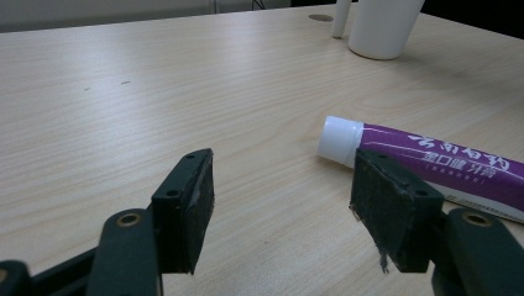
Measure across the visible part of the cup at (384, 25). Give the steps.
Real size ≈ 6.8 cm
Edges: (355, 17), (410, 33)
Size in pixels = √((410 - 355)² + (33 - 17)²) = 57 px
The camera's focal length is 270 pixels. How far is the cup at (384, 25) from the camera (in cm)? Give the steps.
Distance from the camera = focal length × real size / size in pixels = 270 × 6.8 / 57 = 32.2 cm
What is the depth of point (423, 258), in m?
0.07
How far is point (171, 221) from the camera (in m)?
0.07
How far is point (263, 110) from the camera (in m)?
0.23
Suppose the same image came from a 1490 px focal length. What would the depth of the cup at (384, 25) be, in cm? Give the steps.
Distance from the camera = focal length × real size / size in pixels = 1490 × 6.8 / 57 = 177.8 cm
